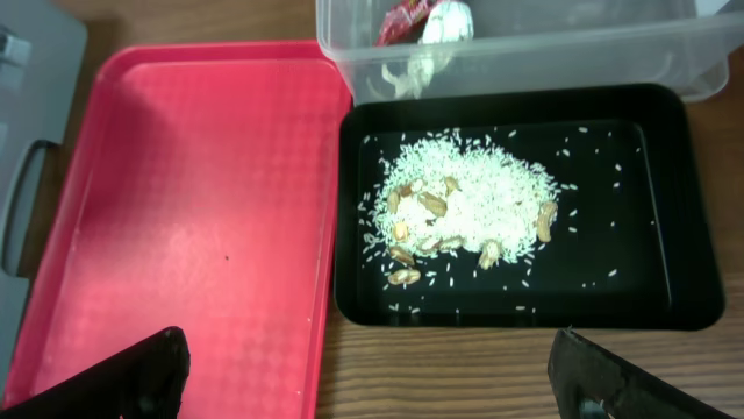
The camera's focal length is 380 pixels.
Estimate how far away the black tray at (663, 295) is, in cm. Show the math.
True span ≈ 27.3 cm
Edge pixels: (338, 207), (702, 207)
Span in pixels = 702 − 338 = 364 px
Depth = focal length × true span / span in pixels = 380 × 27.3 / 364 = 28.5 cm
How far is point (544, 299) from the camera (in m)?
0.303
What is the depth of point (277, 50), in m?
0.397
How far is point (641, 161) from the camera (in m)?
0.317
